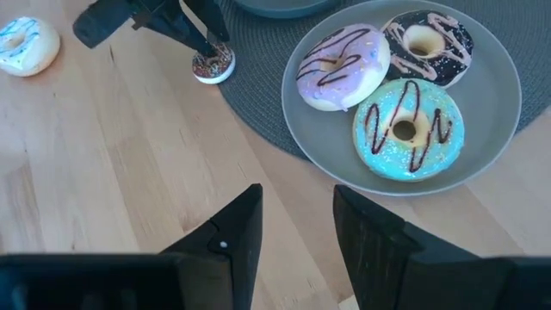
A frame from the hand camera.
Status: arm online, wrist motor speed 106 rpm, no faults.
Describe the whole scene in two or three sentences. A light wooden table holds a round grey plate with three iced donuts, partly resting on a dark woven placemat. Another donut lies at the upper left, and a black gripper reaches in from the top towards a small sprinkled donut-like item. The jaws of a second black gripper are visible along the bottom edge.
Looking at this photo, what's the depth of the spot at (329, 181)? 25.3 cm
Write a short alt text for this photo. Decorated donuts sit on a grey plate and a wooden table, with black robot grippers in view.
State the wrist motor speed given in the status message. 106 rpm
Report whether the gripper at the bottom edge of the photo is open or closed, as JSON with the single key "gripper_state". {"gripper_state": "open"}
From this vantage point, how far off is the spot at (323, 21)? 28.2 cm
Please verify whether the lens is less than 44 cm from the small grey plate at pixel (499, 113). Yes
